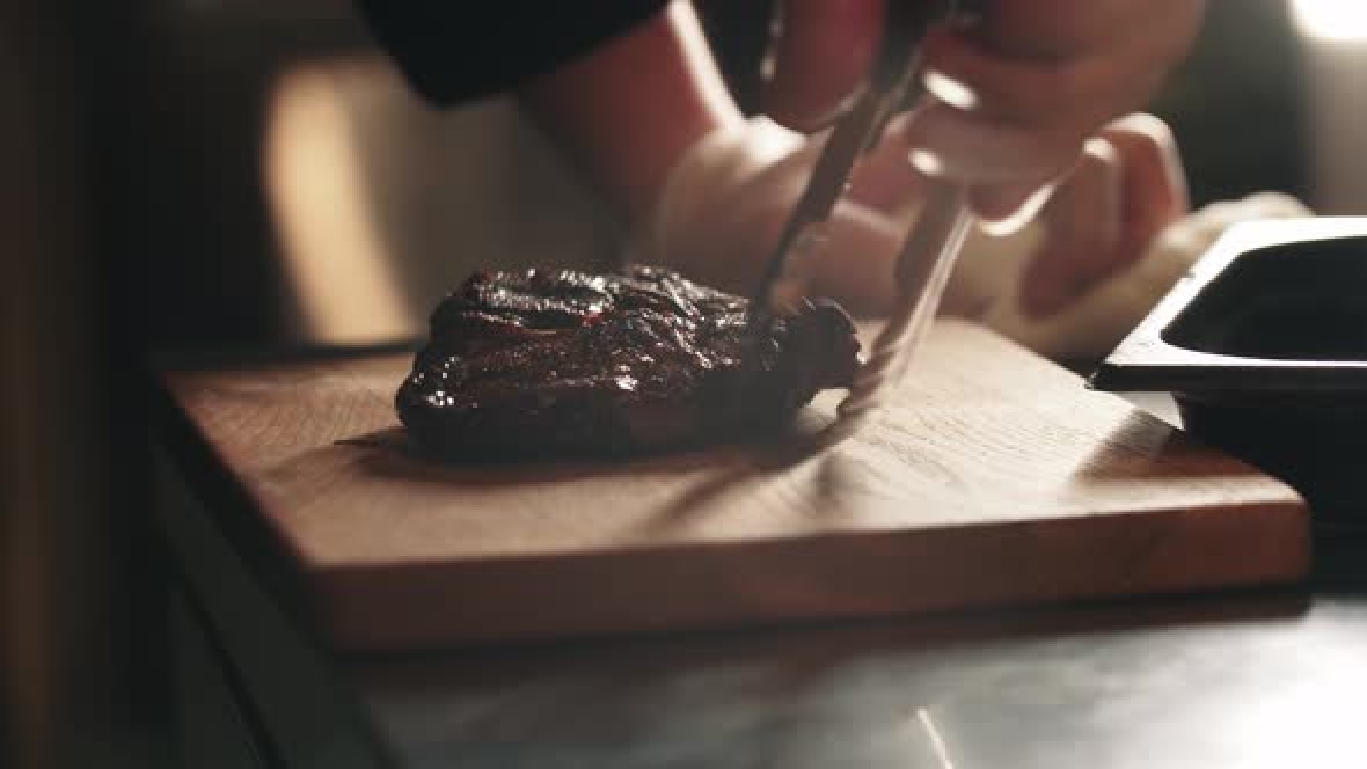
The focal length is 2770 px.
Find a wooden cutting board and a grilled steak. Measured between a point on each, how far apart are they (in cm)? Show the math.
Wooden cutting board: at (721, 517), depth ≈ 72.7 cm
Grilled steak: at (610, 364), depth ≈ 81.2 cm
Gap in the image plane ≈ 5.2 cm
Depth gap = 81.2 − 72.7 = 8.5 cm
Straight-line distance = √(gap in the image plane² + depth gap²) = √(5.2² + 8.5²) = 10.0 cm
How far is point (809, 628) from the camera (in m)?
0.696
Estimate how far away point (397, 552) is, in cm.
69.7
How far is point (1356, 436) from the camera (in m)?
0.748
